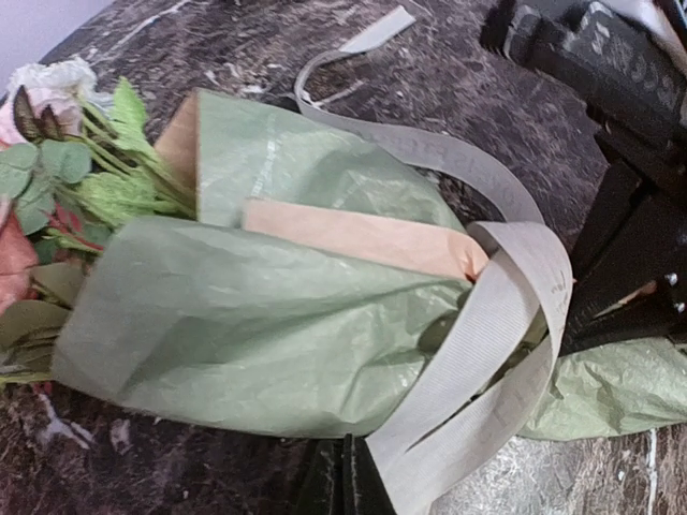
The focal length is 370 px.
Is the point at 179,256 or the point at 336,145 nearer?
the point at 179,256

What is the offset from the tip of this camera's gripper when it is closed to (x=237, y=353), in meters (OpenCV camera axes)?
(-0.029, -0.028, 0.005)

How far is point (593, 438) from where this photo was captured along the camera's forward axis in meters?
0.130

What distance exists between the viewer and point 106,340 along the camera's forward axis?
87mm

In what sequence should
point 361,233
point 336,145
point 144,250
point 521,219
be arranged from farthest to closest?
point 521,219
point 336,145
point 361,233
point 144,250

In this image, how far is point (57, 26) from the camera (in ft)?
1.010

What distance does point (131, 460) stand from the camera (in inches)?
5.12

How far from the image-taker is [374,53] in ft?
0.826

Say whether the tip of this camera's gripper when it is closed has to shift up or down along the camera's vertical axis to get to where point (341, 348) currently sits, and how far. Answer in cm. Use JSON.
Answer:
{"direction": "up", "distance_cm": 2.8}

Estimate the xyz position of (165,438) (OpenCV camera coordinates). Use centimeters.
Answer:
(-7.3, 7.8, 13.6)

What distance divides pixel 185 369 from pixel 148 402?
0.018 meters

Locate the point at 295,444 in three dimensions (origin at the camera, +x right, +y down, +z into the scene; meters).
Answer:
(-0.016, 0.075, 0.136)

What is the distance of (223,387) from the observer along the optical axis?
9.8cm

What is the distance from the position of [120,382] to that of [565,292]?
144 mm

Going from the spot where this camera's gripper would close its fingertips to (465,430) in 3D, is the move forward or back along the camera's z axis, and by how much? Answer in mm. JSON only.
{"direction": "forward", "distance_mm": 26}

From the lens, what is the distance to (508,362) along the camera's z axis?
4.70 inches

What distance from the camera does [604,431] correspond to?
125 millimetres

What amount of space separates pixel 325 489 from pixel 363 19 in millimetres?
336

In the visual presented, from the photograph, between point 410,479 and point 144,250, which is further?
point 410,479

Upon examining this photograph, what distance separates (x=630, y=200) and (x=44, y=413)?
0.891 ft

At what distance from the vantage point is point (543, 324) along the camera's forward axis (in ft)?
0.379

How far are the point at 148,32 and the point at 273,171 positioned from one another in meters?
0.308

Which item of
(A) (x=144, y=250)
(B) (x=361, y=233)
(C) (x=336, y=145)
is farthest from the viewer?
(C) (x=336, y=145)

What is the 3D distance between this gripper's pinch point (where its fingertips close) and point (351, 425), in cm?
1.3

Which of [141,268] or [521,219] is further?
[521,219]

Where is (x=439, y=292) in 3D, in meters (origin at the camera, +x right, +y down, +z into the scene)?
(0.033, 0.010, 0.112)

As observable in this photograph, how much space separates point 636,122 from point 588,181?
0.168 m
